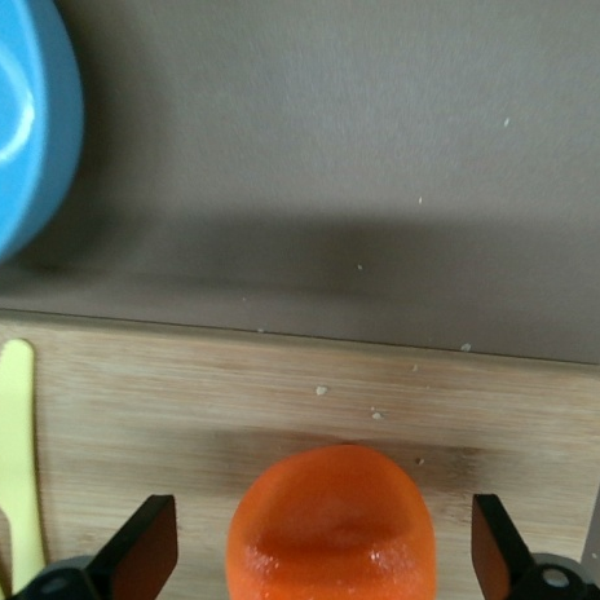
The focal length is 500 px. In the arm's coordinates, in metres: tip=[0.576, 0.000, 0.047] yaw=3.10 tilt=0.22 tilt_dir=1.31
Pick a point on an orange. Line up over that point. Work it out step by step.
Orange: at (331, 535)
Going straight down, the gripper lands at: (325, 505)
Offset right in the picture ≈ 0.003 m
Offset up in the picture ≈ -0.001 m
Picture right, in the arm's axes = (cos(yaw), sin(yaw)) = (cos(3.10), sin(3.10)) = (-0.999, 0.042)
Picture up, in the arm's axes = (-sin(yaw), cos(yaw)) = (-0.042, -0.999)
Move = offset right · picture right + offset up · picture up = 0.003 · (-0.999, 0.042) + (-0.001) · (-0.042, -0.999) = (-0.003, 0.001) m
Goal = tip + move = (0.576, 0.000) + (-0.003, 0.001) = (0.573, 0.001) m
Distance to move = √((-0.003)² + 0.001²) = 0.003 m
Lined up before moving (within 0.02 m)? 0.003 < 0.02, so yes
